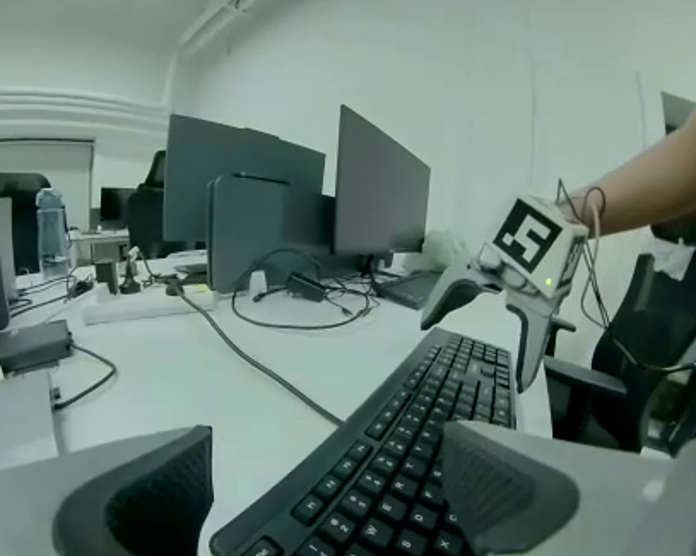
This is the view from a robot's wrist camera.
How far off is the spot at <100, 387> from the spot at <409, 120>?
a. 96 in
b. 63 in
c. 148 in
b. 63 in
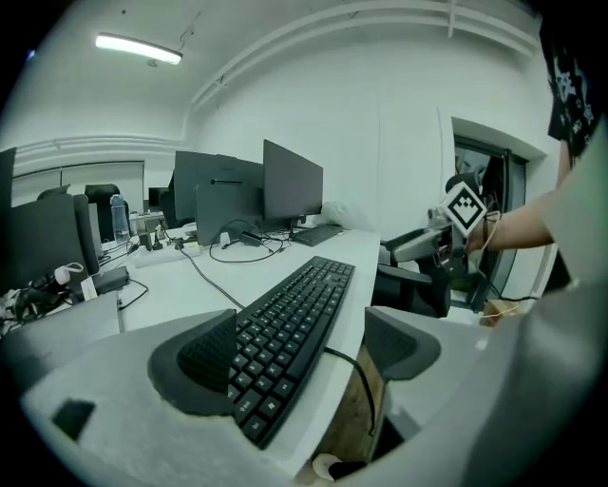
How far off is the spot at <198, 181> from the spot at <293, 301>?
a. 29 in
b. 56 in
a. 29 in
